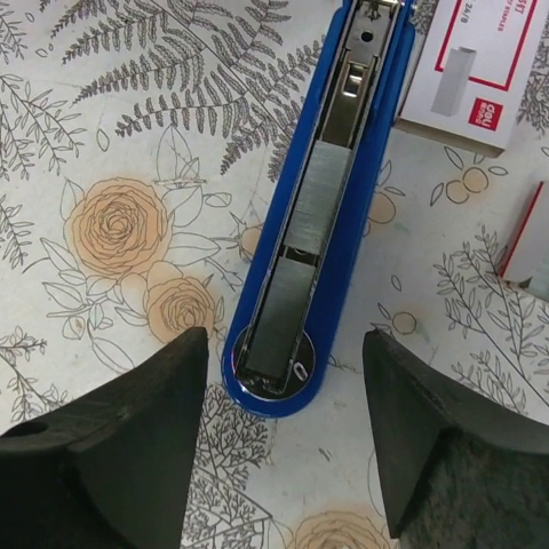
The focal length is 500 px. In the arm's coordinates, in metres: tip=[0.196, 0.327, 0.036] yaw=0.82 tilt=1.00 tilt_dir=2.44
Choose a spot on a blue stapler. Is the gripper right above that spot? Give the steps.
Blue stapler: pixel (297, 283)
Going straight down, the gripper lands at: (284, 341)
Error right in the image: about 0.004 m
Error up in the image: about 0.018 m
Image right, in the arm's axes = (cos(yaw), sin(yaw)) = (cos(0.82), sin(0.82)) = (0.682, 0.731)
Image up, in the arm's axes = (-sin(yaw), cos(yaw)) = (-0.731, 0.682)
Move = error right * image right + error up * image up = 0.004 * (0.682, 0.731) + 0.018 * (-0.731, 0.682) = (-0.010, 0.015) m
Target = tip + move = (0.196, 0.327) + (-0.010, 0.015) = (0.186, 0.342) m
Length of the move = sqrt((-0.010)^2 + 0.015^2) = 0.018 m
Lined up (within 0.02 m)? 0.018 < 0.02, so yes
